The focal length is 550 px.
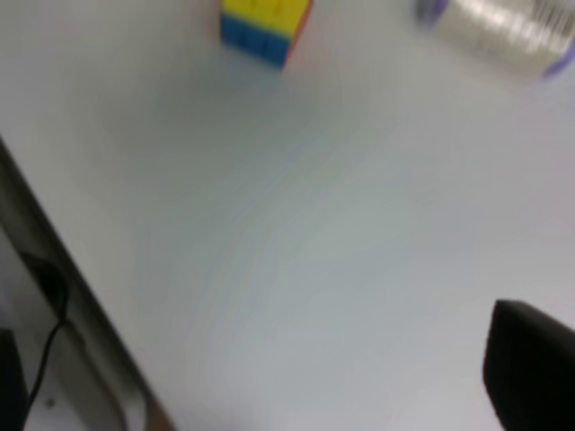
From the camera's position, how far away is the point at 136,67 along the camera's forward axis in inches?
16.73

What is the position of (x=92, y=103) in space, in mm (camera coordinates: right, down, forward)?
(-150, -93, 417)

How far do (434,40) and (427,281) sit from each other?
0.20m

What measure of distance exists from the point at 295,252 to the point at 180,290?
0.292 ft

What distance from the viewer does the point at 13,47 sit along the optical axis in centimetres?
41.7

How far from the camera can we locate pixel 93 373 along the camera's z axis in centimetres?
40.1

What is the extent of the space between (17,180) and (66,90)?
0.251ft

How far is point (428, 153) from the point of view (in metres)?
0.44

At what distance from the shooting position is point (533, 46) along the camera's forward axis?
422 mm

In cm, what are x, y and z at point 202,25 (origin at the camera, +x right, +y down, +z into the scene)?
(-7.1, -15.8, 43.5)

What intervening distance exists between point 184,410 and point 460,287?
0.22 m

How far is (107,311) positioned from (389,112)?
0.26 m

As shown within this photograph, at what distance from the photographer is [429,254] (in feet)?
1.40

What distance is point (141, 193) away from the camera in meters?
0.41

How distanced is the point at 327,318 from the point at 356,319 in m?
0.02

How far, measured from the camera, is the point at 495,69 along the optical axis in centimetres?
45.9

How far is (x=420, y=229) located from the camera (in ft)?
1.41

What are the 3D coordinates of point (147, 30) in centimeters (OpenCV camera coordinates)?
(-11.2, -15.3, 43.0)
